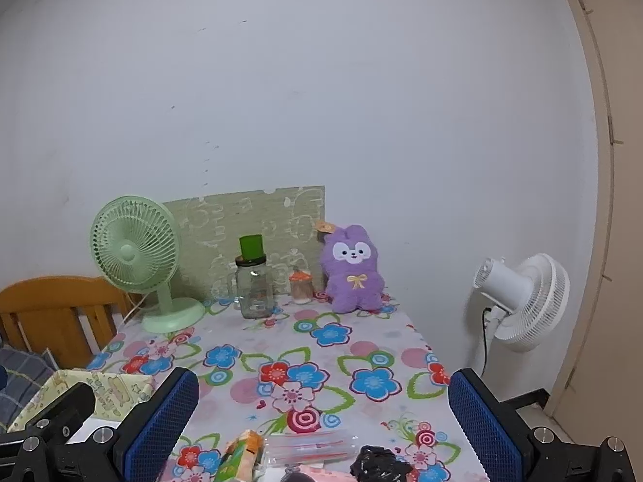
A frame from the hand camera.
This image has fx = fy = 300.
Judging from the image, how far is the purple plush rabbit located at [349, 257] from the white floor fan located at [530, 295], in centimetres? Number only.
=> 49.7
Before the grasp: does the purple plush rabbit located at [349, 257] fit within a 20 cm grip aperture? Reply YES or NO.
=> YES
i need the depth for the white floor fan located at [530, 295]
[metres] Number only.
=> 0.658
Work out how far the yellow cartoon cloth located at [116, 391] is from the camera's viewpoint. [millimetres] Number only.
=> 319
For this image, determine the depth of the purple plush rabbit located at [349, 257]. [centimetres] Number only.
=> 69.3
